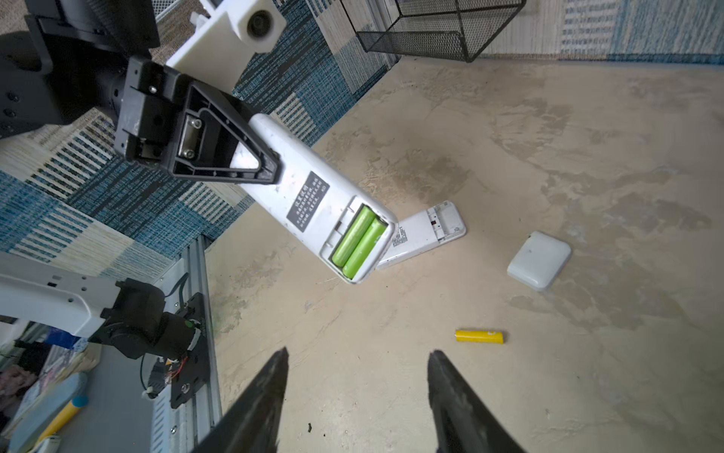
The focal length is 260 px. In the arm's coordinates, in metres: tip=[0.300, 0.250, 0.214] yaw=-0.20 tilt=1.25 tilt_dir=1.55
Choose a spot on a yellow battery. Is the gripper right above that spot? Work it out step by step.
Yellow battery: at (464, 335)
Where the gripper would land: (458, 426)
Error right in the picture ≈ 0.025 m
Error up in the picture ≈ 0.066 m
Picture right, in the arm's axes = (cos(yaw), sin(yaw)) = (cos(-0.20), sin(-0.20)) = (0.980, -0.199)
Picture up, in the arm's axes = (-sin(yaw), cos(yaw)) = (0.199, 0.980)
Move = error right · picture right + error up · picture up = 0.025 · (0.980, -0.199) + 0.066 · (0.199, 0.980) = (0.038, 0.060) m
New position = tip + move = (0.300, 0.250) + (0.038, 0.060) = (0.338, 0.310) m
Distance to move = √(0.038² + 0.060²) = 0.071 m
Lined up (within 0.02 m)? 0.071 ≥ 0.02, so no
